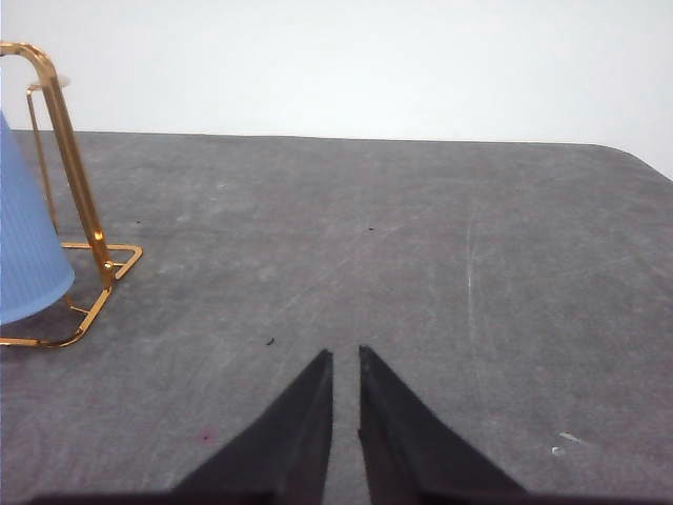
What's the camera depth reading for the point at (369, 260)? 40.3 cm
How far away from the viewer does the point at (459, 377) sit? 28.9 cm
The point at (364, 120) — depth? 68.0 cm
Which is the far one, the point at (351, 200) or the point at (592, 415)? the point at (351, 200)
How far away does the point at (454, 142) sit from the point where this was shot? 68.8 cm
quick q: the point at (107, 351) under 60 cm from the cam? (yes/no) yes
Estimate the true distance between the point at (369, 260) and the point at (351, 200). 12.2 cm
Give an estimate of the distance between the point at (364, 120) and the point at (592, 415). 51.0 cm
